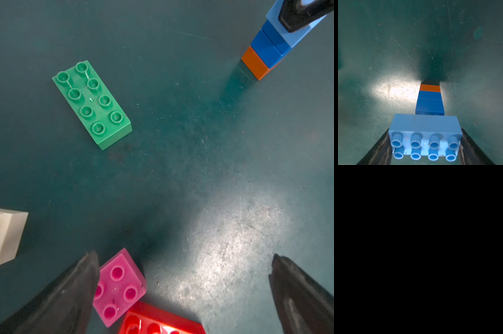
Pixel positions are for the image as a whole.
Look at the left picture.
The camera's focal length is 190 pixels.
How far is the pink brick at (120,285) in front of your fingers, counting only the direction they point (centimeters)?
about 1.7 centimeters
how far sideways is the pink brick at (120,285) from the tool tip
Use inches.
left by 1.8 inches
